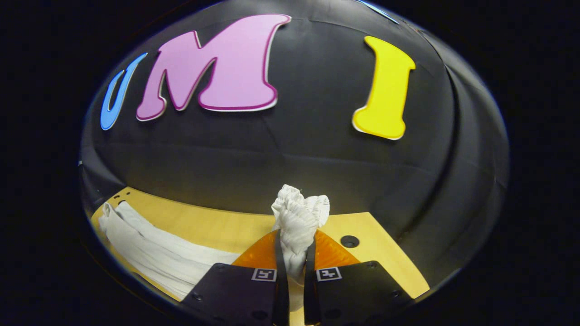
Prompt: Which is the closer of the two, the spot at x=366, y=174 or the spot at x=195, y=145? Answer in JSON.
Response: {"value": "spot at x=195, y=145"}

Prompt: In this image, which is closer: the spot at x=247, y=63 or the spot at x=387, y=167? Answer in JSON.
Response: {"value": "spot at x=247, y=63"}

Prompt: Say the depth of the spot at x=313, y=136. I need it in centimetres. Answer in JSON.
Response: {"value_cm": 36.2}

Prompt: How far off is the spot at x=195, y=145 from the spot at x=366, y=174 (centimetres)? Answer in JSON.
Response: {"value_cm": 54.8}

Prompt: I need the actual distance from the spot at x=408, y=143 to the spot at x=354, y=123, not the on-screen one. I need it in centimetres. Answer in JSON.
Response: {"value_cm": 24.3}

Prompt: Quick one: depth of the spot at x=354, y=123 (centimetres)? Answer in JSON.
Response: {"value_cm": 34.7}

Prompt: Where along the depth axis is the spot at x=408, y=143, counting from the camera (centimetres)? Answer in JSON.
Response: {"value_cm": 37.8}

